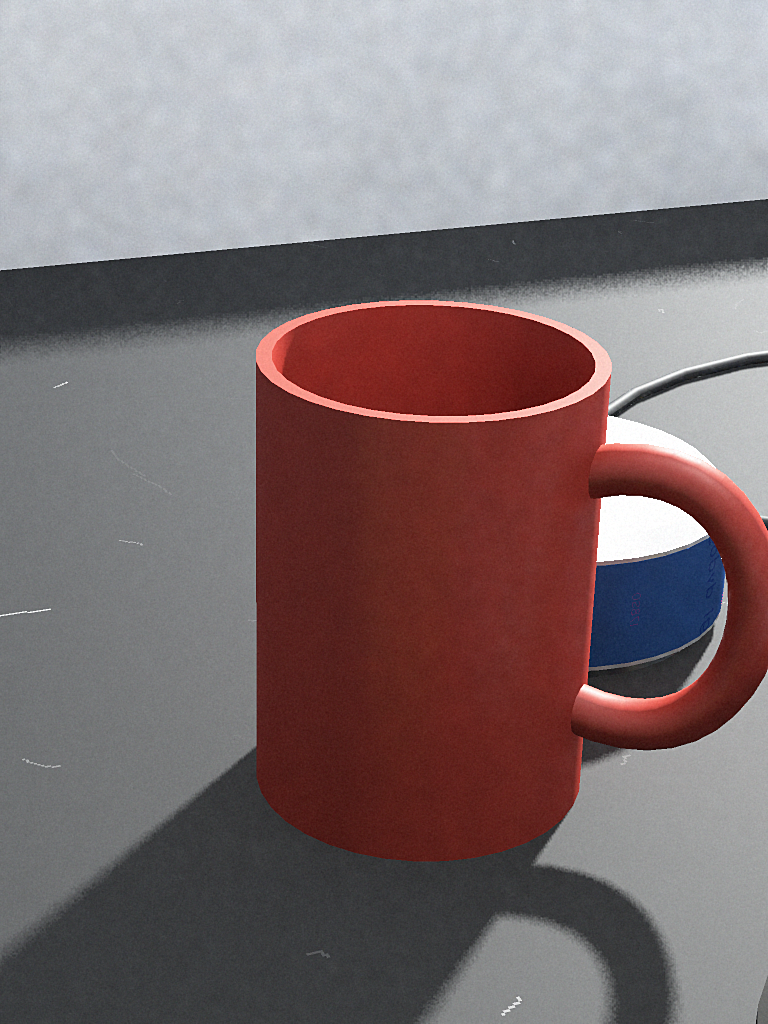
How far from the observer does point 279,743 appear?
0.389 m

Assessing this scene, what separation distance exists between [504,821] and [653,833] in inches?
1.25

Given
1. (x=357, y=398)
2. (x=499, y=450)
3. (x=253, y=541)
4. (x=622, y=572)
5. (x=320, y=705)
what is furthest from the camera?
(x=253, y=541)

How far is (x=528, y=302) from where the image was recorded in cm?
69.4

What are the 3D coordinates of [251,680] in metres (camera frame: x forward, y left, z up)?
(0.445, 0.029, -0.038)

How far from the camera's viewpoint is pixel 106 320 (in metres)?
0.665

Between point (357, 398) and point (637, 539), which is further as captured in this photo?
point (637, 539)

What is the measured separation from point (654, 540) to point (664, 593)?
1.3cm

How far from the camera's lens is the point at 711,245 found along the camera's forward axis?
762 millimetres

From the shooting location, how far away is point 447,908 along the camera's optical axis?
1.210 feet

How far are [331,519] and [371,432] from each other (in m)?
0.020

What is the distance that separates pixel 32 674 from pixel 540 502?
142mm

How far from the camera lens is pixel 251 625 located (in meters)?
0.469

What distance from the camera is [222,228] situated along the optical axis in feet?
2.421

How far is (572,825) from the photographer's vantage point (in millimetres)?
395

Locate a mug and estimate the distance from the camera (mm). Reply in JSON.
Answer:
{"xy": [457, 576], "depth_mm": 358}

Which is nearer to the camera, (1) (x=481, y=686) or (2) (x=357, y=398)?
(1) (x=481, y=686)

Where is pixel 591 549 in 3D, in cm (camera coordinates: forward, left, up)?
(37.8, -3.9, -0.7)
